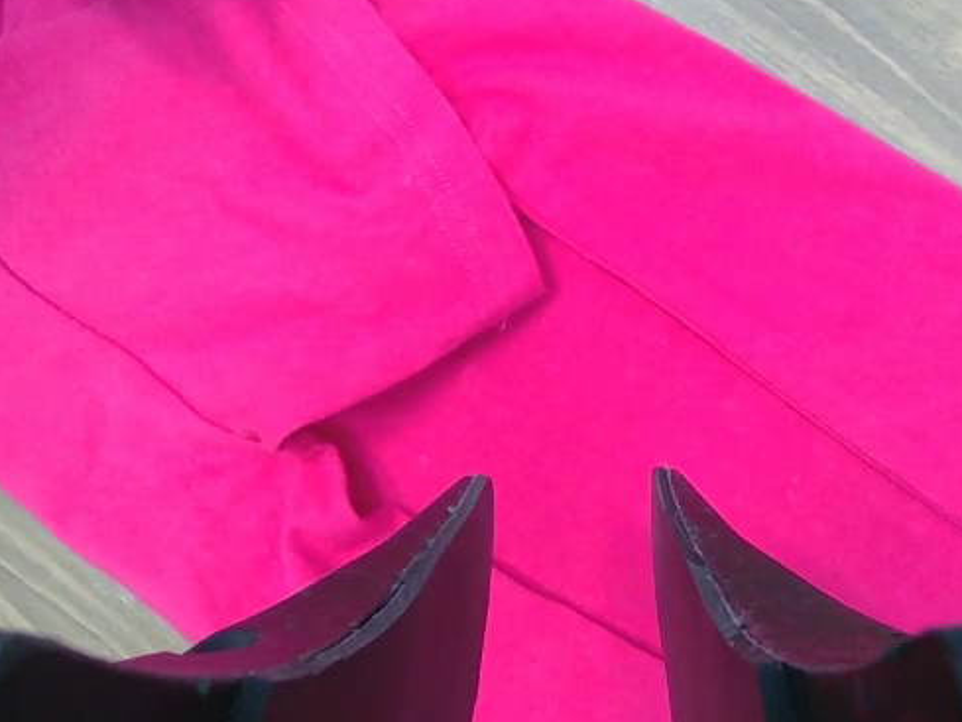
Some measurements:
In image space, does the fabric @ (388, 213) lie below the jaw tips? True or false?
False.
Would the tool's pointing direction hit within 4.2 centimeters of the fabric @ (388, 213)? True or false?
False.
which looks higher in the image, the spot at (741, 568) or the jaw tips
The jaw tips are higher in the image.
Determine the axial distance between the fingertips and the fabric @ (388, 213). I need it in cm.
The fabric @ (388, 213) is 12.6 centimeters ahead.
